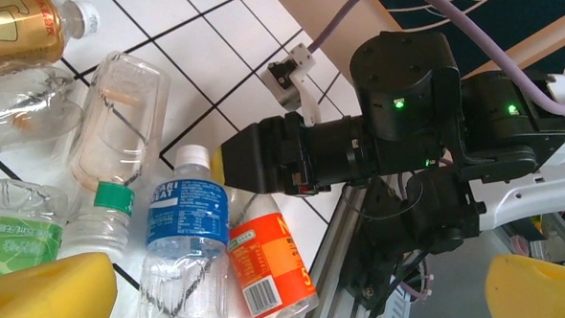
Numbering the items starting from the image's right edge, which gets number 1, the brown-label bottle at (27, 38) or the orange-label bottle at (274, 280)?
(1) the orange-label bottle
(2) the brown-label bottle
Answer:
1
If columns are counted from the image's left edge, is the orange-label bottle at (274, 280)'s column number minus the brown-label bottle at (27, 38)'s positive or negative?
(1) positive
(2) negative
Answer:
1
